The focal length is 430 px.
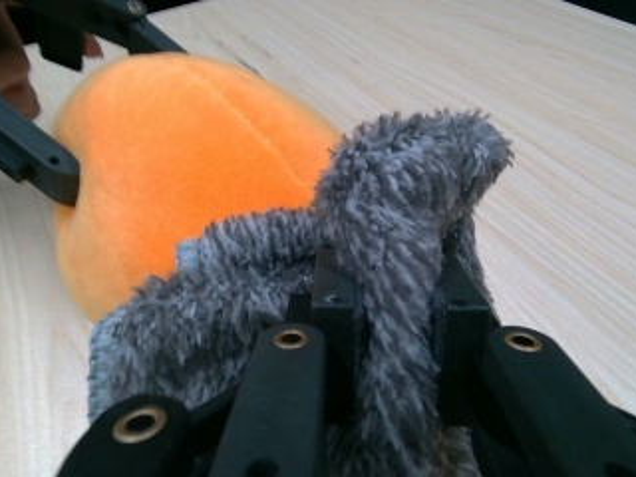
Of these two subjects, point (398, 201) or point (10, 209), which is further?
point (10, 209)

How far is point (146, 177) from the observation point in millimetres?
140

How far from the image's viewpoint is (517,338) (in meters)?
0.070

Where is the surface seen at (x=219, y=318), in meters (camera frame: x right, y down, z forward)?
(-0.020, 0.017, 0.090)

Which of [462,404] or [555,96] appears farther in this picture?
[555,96]

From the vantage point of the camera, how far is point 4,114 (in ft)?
0.469

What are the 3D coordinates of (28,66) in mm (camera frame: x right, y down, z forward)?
(-136, -81, 208)

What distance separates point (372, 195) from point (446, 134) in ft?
0.071

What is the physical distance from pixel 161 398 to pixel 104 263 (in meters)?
0.094

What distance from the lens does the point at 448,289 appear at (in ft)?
0.256

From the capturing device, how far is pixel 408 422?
0.072 m

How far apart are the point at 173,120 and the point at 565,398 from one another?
0.421 feet

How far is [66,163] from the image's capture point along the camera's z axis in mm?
146

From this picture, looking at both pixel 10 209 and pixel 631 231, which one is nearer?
pixel 631 231

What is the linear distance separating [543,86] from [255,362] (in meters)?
0.358

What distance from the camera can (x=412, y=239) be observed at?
0.081m

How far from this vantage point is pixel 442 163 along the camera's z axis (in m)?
0.085

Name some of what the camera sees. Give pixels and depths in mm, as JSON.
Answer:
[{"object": "cloth", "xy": [394, 259], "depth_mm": 80}]
